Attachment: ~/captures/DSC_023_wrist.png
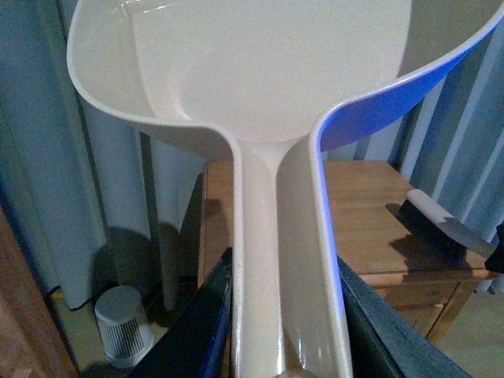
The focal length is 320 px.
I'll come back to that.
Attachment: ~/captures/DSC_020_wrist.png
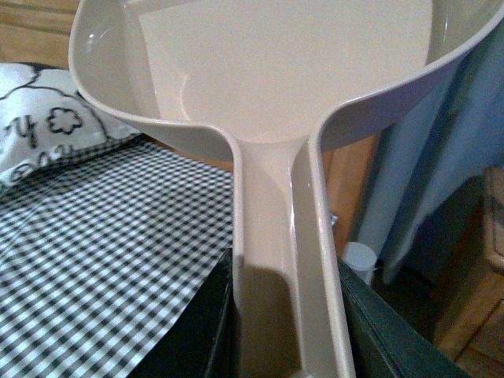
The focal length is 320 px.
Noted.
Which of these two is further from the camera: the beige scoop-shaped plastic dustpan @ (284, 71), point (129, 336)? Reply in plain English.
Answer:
Of the beige scoop-shaped plastic dustpan @ (284, 71) and point (129, 336), the one farther from the camera is point (129, 336).
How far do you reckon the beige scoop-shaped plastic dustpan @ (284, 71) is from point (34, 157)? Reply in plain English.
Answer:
The beige scoop-shaped plastic dustpan @ (284, 71) and point (34, 157) are 56.8 centimetres apart.
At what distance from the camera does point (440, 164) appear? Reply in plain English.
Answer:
Point (440, 164) sits 84.5 centimetres from the camera.
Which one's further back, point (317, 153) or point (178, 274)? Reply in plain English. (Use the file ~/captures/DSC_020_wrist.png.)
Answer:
Looking at point (317, 153) and point (178, 274), the one further back is point (178, 274).
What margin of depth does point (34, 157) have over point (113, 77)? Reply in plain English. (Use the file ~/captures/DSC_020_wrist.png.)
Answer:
Subtracting the depth of point (113, 77) from that of point (34, 157) gives 37.7 centimetres.
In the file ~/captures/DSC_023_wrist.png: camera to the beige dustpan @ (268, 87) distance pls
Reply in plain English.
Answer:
The beige dustpan @ (268, 87) appears at a camera distance of 18.7 centimetres.
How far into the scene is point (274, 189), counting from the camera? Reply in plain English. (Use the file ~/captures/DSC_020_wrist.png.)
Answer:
Point (274, 189) lies at roughly 11.2 centimetres from the camera.
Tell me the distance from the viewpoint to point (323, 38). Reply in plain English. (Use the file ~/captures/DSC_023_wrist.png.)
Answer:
Along the camera's viewing axis, point (323, 38) is 18.7 centimetres out.
